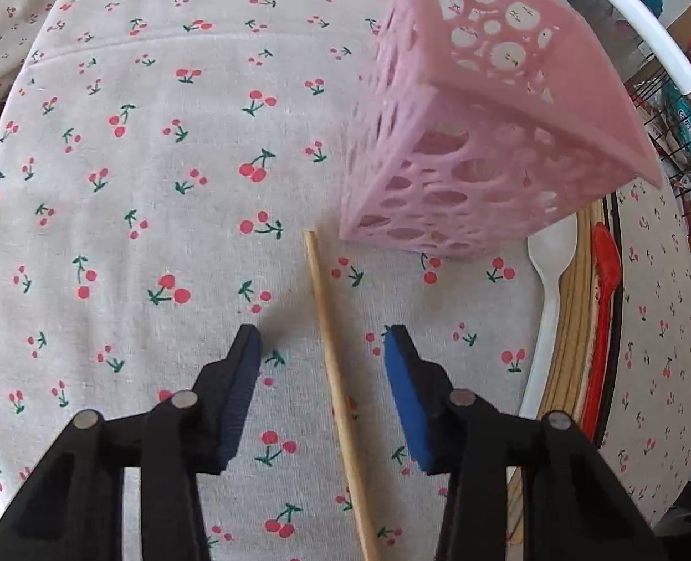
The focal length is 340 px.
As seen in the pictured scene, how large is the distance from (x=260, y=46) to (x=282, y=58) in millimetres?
16

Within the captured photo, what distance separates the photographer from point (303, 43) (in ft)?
0.51

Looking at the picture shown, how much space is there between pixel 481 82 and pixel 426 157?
2.8cm

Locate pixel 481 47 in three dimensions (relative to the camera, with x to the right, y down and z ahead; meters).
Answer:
(0.055, -0.087, 0.101)

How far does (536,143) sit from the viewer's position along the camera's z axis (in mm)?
61

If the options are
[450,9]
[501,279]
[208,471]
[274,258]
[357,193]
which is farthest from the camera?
[450,9]

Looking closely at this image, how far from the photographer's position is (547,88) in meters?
0.10

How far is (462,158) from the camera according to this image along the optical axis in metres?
0.07

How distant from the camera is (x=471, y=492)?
55 millimetres

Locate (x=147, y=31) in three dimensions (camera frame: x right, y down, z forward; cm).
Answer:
(-11.4, -14.3, 13.3)

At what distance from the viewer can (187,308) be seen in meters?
0.12

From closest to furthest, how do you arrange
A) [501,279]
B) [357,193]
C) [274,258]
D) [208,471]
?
[208,471] < [357,193] < [274,258] < [501,279]

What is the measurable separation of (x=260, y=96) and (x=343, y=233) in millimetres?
81

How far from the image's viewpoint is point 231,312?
126mm

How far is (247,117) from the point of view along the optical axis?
5.53 inches

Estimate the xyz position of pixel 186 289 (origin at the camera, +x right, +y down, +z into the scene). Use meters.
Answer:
(-0.062, 0.005, 0.123)

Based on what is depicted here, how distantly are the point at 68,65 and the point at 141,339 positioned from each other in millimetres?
168

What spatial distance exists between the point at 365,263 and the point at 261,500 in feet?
0.35

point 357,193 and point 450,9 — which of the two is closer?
point 357,193

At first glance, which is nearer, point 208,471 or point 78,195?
point 208,471

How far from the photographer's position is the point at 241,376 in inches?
3.79

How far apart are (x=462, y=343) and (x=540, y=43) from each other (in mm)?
130
